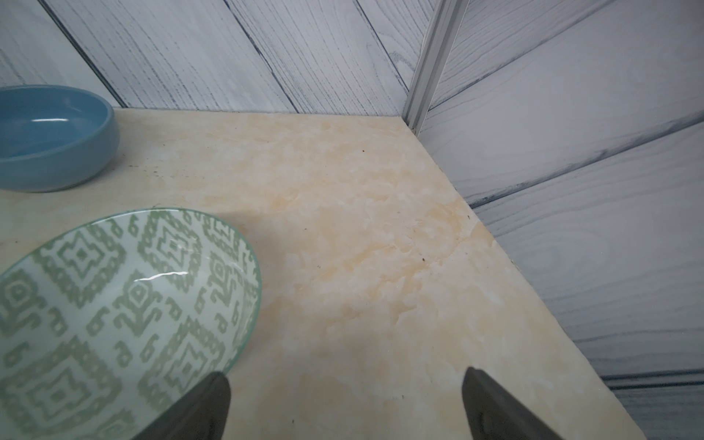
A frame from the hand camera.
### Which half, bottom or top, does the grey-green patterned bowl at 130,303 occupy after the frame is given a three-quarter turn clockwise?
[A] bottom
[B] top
[A] bottom

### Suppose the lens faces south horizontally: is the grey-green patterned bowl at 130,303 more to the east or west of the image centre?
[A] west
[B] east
[B] east

